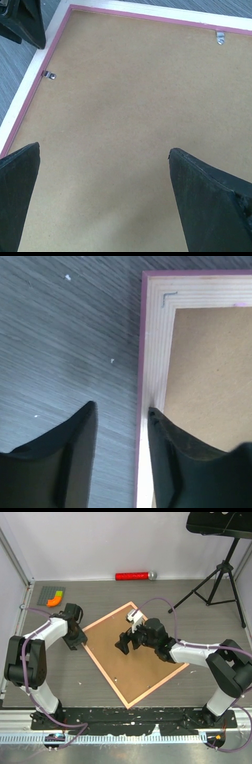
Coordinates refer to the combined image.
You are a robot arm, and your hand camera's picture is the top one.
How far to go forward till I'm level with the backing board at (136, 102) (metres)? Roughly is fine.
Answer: ~0.10m
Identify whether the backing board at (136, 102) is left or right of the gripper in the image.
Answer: right
